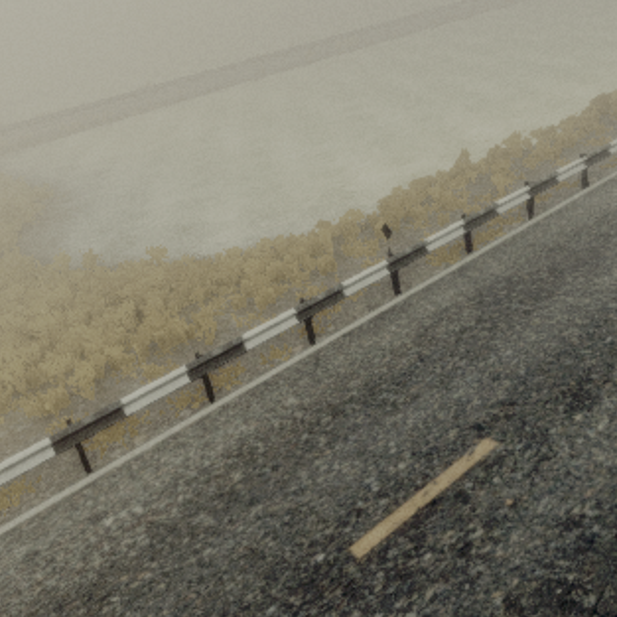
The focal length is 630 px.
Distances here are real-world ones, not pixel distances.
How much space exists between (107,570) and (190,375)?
282 centimetres

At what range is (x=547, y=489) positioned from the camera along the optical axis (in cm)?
747

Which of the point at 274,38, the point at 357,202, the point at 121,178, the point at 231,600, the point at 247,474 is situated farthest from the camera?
the point at 274,38

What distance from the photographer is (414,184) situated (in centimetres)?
1663

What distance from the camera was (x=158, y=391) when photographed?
31.5 feet

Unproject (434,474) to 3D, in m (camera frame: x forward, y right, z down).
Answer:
(7.96, 1.49, 1.87)

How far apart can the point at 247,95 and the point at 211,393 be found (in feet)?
107

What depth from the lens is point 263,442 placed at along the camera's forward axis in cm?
911

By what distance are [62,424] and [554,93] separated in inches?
888

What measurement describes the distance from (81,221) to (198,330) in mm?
10539

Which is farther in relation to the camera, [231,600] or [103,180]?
[103,180]

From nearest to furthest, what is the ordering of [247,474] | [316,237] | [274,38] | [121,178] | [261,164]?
[247,474], [316,237], [261,164], [121,178], [274,38]

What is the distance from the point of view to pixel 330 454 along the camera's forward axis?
8.60 m

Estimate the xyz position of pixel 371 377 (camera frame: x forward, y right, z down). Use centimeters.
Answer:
(985, 94, 95)

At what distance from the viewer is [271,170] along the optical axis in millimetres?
22542

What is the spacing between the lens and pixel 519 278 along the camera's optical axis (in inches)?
449

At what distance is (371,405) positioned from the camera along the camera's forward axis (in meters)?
9.28

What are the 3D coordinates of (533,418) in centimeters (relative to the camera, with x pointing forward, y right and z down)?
(839, 284, 131)

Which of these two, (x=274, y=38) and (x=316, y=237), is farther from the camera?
(x=274, y=38)

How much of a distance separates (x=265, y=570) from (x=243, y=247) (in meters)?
10.1

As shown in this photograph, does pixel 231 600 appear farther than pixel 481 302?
No
